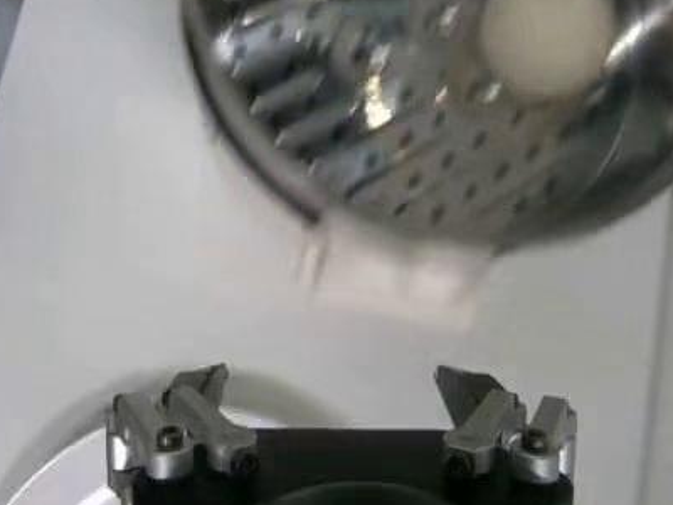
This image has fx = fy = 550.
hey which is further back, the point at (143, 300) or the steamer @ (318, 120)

The point at (143, 300)

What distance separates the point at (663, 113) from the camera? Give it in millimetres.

297mm

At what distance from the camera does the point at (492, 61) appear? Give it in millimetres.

332mm

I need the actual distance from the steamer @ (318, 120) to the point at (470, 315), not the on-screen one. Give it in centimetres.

23.9cm

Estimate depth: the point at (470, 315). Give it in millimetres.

476mm

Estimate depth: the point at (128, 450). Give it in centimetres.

15.5cm

